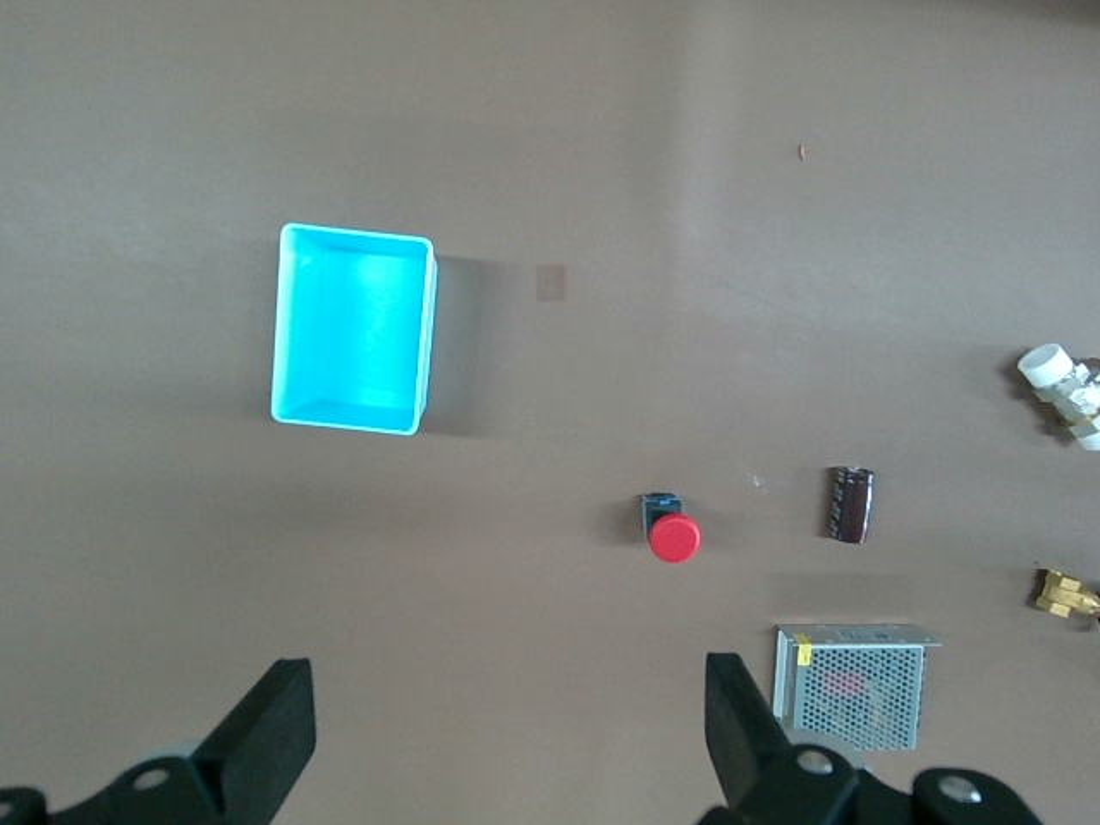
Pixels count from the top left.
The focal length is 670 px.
**Question:** Can you estimate how wide the red button actually is?
a) 8.5 cm b) 3.9 cm
**Answer:** b

**Question:** Say the depth of the red button.
a) 89.2 cm b) 50.1 cm c) 28.2 cm d) 158.8 cm
**Answer:** b

